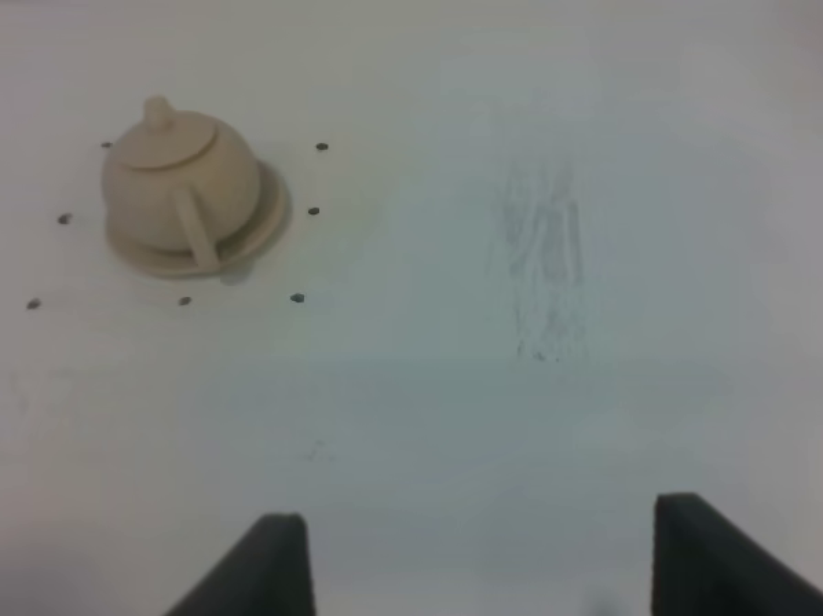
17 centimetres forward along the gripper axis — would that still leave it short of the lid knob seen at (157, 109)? yes
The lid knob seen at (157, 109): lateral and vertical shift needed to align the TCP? 14.7 centimetres left and 0.8 centimetres up
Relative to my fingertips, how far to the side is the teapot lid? 13.9 centimetres left
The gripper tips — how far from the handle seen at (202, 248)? approx. 37.5 centimetres
